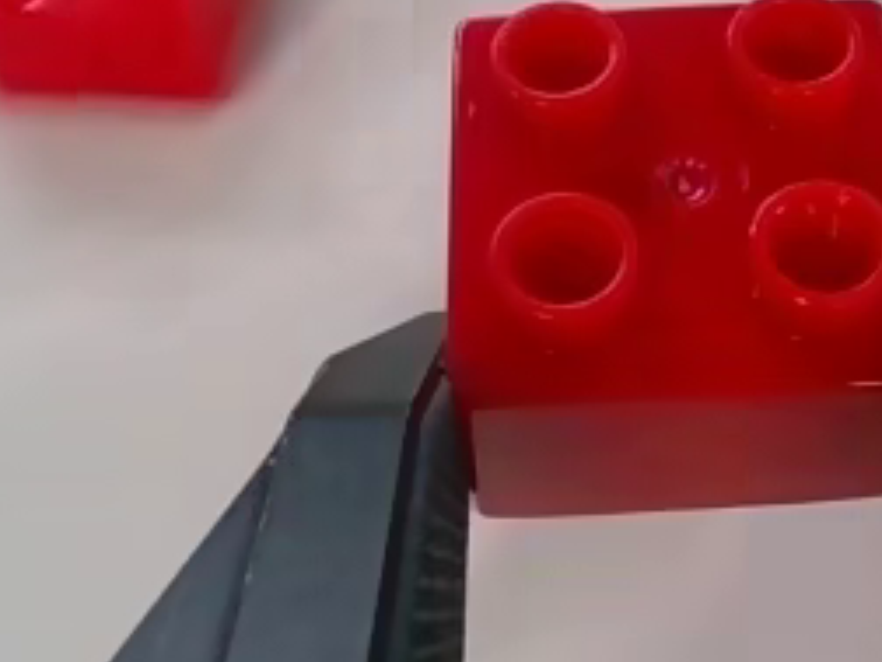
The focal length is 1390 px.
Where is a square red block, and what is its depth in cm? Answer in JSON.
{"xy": [698, 257], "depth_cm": 8.9}
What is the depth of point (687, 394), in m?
0.084
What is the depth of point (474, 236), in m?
0.089
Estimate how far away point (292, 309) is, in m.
0.158
